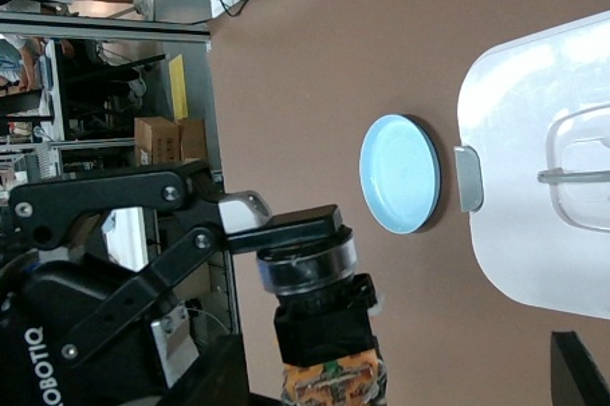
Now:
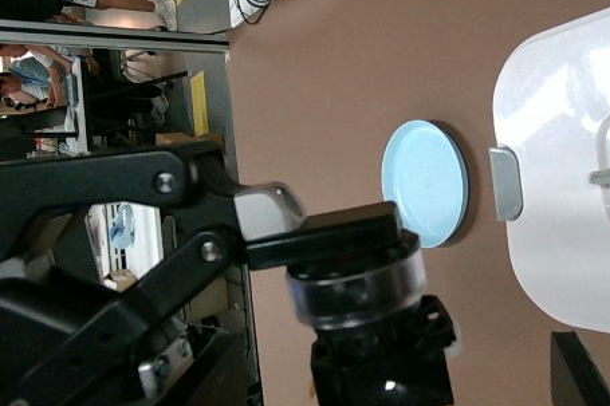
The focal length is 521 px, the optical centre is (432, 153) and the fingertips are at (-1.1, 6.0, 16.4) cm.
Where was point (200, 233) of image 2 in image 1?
[194, 229]
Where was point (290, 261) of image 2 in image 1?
[258, 248]
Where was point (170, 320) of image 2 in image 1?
[173, 292]
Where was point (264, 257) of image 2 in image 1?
[240, 245]
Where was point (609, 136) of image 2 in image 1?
[556, 139]
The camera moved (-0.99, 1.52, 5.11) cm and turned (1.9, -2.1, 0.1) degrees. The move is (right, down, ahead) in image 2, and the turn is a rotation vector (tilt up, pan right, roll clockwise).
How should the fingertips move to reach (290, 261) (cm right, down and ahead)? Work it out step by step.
Match in image 1: (258, 248)
Lens distortion: too large to triangulate
Depth ~ 18.1 cm
Right of the camera = (x - centre x) * depth / focal length = (290 - 432) * 18.1 / 521 = -4.9 cm
Down from the camera = (y - centre y) * depth / focal length = (261 - 153) * 18.1 / 521 = 3.8 cm
Offset = (right, down, depth) - fingertips = (-4.9, 3.8, 18.1) - (-1.1, 6.0, 16.4) = (-3.8, -2.2, 1.7) cm
If I closed now, would that point be between the fingertips? no
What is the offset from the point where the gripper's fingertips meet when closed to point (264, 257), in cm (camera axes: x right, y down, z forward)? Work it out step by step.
Match in image 1: (240, 245)
Lens distortion: small
Corrected for the turn = (240, 245) rotated by (-1.9, 2.1, -0.1) degrees = (260, 262)
Parallax in y = 262 - 257 = 5 px, too small to triangulate
Depth ~ 18.1 cm
Right of the camera = (x - centre x) * depth / focal length = (264 - 432) * 18.1 / 521 = -5.8 cm
Down from the camera = (y - centre y) * depth / focal length = (257 - 153) * 18.1 / 521 = 3.6 cm
Offset = (right, down, depth) - fingertips = (-5.8, 3.6, 18.1) - (-1.1, 6.0, 16.4) = (-4.7, -2.4, 1.7) cm
If I closed now, would that point be between the fingertips? no
